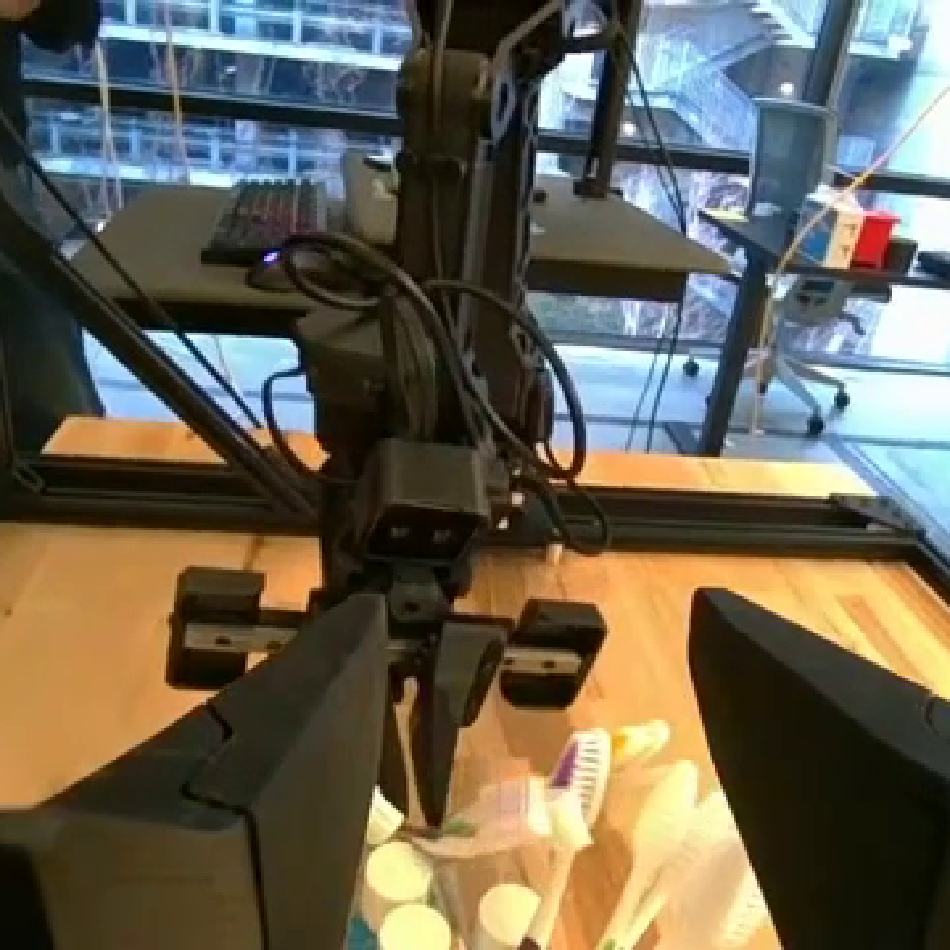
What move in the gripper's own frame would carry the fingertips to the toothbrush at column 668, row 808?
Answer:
right 4.4 centimeters / down 11.4 centimeters / forward 9.3 centimeters
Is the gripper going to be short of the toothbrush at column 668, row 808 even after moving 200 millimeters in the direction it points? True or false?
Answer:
false
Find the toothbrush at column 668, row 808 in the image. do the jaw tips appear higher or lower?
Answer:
higher
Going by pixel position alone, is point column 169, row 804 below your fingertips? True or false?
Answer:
true
